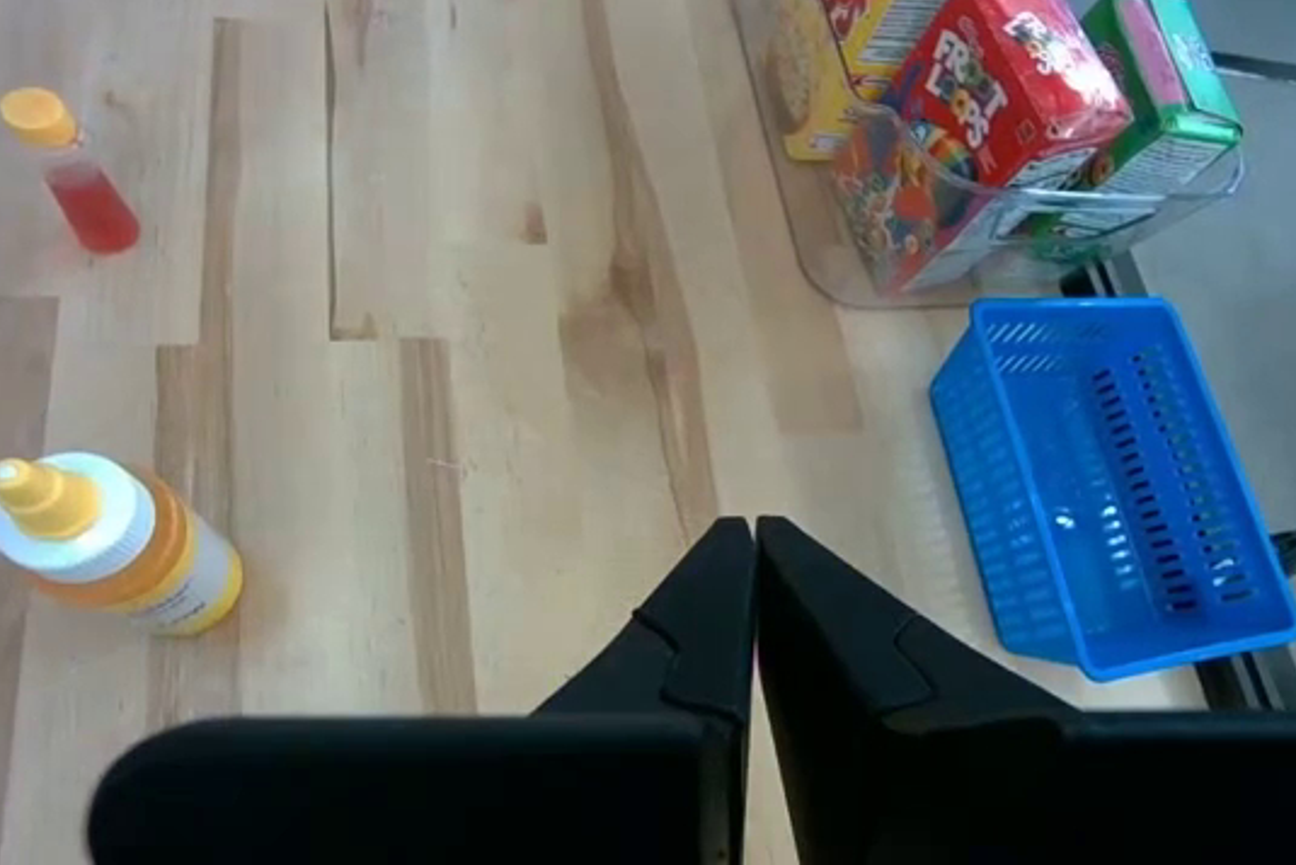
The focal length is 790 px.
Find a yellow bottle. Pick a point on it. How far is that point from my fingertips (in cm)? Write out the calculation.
Where the fingertips would meet: at (770, 559), depth ~ 10.9 cm
Yellow bottle: at (105, 548), depth ~ 17.5 cm
Forward = object depth - fingertip depth = 17.5 - 10.9 = 6.6 cm
Right of the fingertips ~ -14.2 cm
Down from the fingertips ~ 0.9 cm
Straight-line distance = sqrt(forward**2 + right**2 + down**2) = sqrt(6.6**2 + (-14.2)**2 + 0.9**2) = 15.7 cm
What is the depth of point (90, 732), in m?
0.236
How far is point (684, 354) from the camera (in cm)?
34.3
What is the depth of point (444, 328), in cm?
31.6
